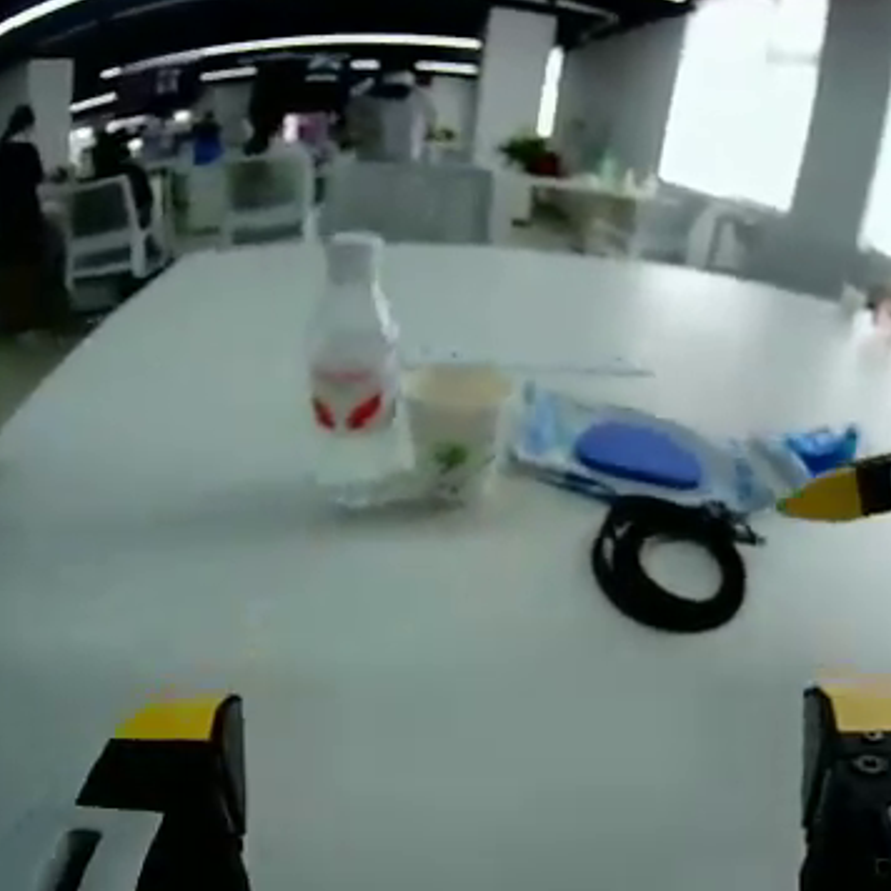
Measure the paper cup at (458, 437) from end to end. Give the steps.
Real size ≈ 9.2 cm
Edges: (458, 366), (458, 501)
Size in the image = 501 - 366 = 135 px
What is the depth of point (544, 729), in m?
0.237
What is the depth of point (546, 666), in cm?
26.9
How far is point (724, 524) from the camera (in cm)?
35.8
